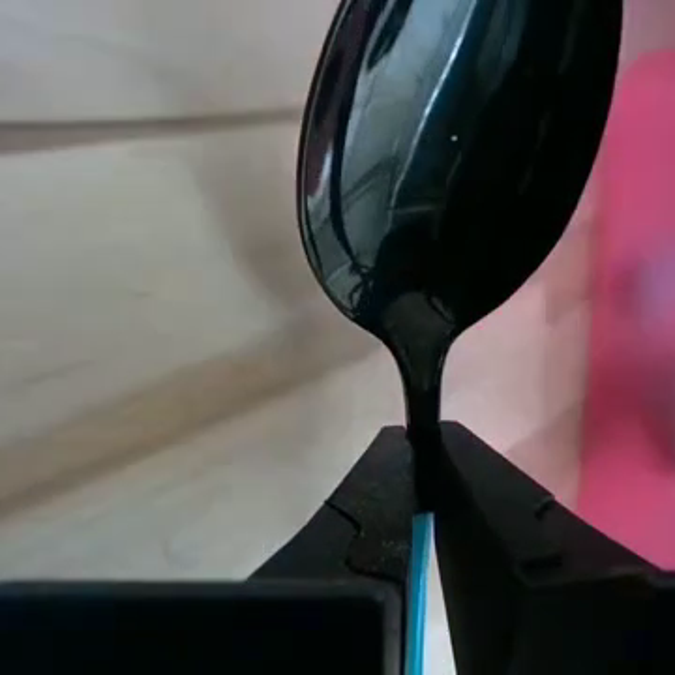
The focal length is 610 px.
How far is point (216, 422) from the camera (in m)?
0.093
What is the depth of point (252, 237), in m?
0.089
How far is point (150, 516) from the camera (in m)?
0.089
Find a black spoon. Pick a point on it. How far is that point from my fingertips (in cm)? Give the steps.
Where the fingertips would meet: pixel (414, 449), depth ≈ 11.0 cm
Black spoon: pixel (454, 169), depth ≈ 9.1 cm
Forward = object depth − fingertip depth = 9.1 − 11.0 = -1.9 cm
Right of the fingertips ≈ 0.4 cm
Down from the fingertips ≈ -4.5 cm
Distance = √(forward² + right² + down²) = √((-1.9)² + 0.4² + (-4.5)²) = 4.9 cm
